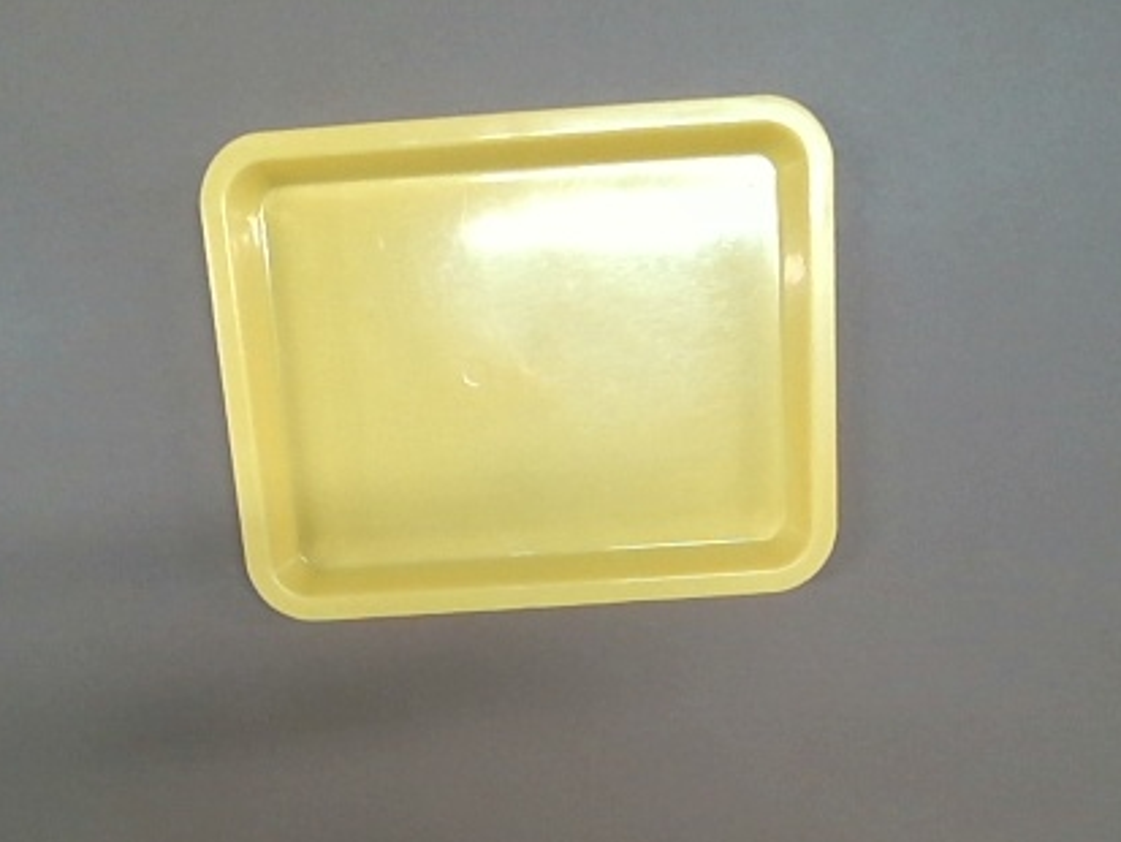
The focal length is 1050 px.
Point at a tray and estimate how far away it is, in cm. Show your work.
Location: (530, 340)
Edge pixels: (223, 379), (832, 340)
Span in the image = sqrt((832 - 223)^2 + (379 - 340)^2) = 610 px
Actual span ≈ 33.1 cm
Depth = focal length * actual span / span in the image = 1050 * 33.1 / 610 = 57.0 cm
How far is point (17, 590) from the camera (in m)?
0.627
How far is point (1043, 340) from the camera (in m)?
0.582
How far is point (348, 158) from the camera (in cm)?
55.2
